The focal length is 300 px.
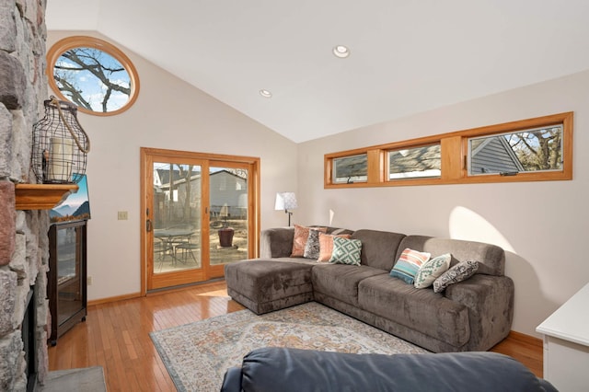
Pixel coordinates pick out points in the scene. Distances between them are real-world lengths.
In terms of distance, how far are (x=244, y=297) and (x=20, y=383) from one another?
98.2 inches

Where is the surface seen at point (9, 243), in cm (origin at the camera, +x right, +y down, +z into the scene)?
(-96, 16, 103)

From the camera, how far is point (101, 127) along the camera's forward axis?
3.81 meters

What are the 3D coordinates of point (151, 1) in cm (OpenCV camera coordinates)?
(-139, -190, 297)

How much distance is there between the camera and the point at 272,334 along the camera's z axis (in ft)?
9.50

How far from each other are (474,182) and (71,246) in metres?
4.24

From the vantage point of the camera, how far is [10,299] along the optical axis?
1037mm

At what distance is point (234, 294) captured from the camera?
3842mm

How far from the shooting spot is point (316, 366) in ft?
2.37

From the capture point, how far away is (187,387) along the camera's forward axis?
2131 mm

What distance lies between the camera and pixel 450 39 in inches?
101

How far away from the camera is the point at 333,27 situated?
9.13ft

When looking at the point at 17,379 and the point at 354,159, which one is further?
the point at 354,159

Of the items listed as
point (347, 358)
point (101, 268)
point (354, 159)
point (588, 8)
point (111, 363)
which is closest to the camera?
point (347, 358)

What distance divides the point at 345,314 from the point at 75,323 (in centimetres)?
284

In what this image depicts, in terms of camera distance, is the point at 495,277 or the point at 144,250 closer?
the point at 495,277

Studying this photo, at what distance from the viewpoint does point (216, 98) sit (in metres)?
4.73

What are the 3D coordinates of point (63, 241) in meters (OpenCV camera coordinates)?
(-2.27, 0.45, 3.00)

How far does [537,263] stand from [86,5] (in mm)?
5079

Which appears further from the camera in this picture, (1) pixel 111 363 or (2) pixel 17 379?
(1) pixel 111 363

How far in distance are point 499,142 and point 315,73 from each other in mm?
2095

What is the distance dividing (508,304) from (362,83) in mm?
2660

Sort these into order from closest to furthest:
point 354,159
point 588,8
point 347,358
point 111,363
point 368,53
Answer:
1. point 347,358
2. point 588,8
3. point 111,363
4. point 368,53
5. point 354,159
